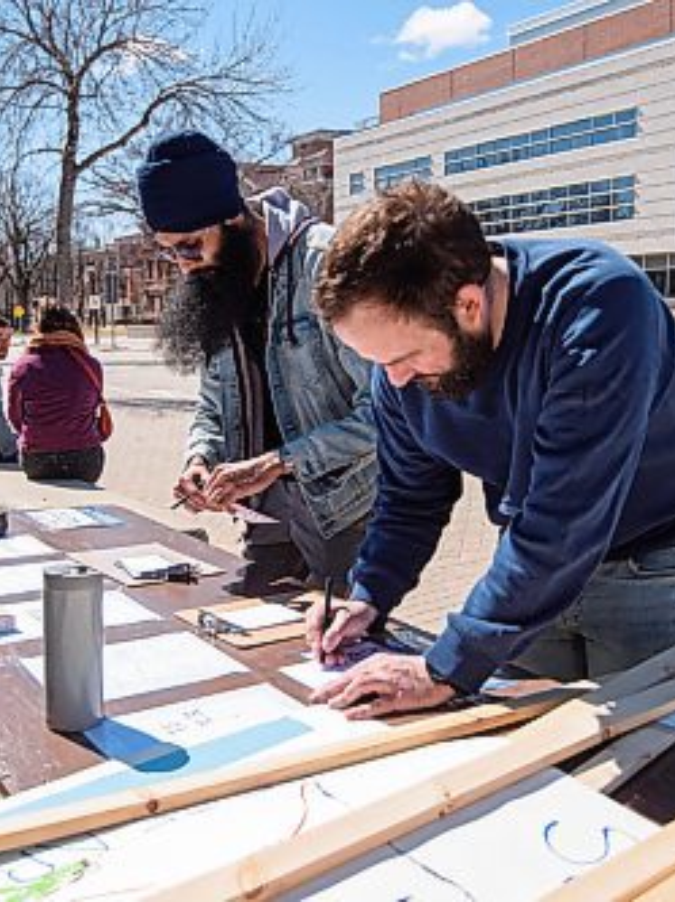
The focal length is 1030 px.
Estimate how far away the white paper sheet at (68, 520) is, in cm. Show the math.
Edge pixels: (32, 521), (118, 517)
Actual size ≈ 26.4 cm
Apparent size = √((118 − 32)² + (521 − 517)²) = 86 px
Distance from the camera = focal length × actual size / apparent size = 1030 × 26.4 / 86 = 316.2 cm
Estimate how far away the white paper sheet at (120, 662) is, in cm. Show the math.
Edge pixels: (20, 660), (247, 670)
Actual size ≈ 39.9 cm
Apparent size = √((247 − 20)² + (670 − 660)²) = 227 px
Distance from the camera = focal length × actual size / apparent size = 1030 × 39.9 / 227 = 181.0 cm
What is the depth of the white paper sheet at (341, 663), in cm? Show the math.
Edge pixels: (294, 681), (394, 646)
Actual size ≈ 18.1 cm
Apparent size = √((394 − 294)² + (681 − 646)²) = 106 px
Distance from the camera = focal length × actual size / apparent size = 1030 × 18.1 / 106 = 175.9 cm
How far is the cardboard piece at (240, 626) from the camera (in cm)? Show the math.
Edge pixels: (181, 620), (299, 603)
Actual size ≈ 22.7 cm
Apparent size = √((299 − 181)² + (620 − 603)²) = 119 px
Distance from the camera = focal length × actual size / apparent size = 1030 × 22.7 / 119 = 196.5 cm
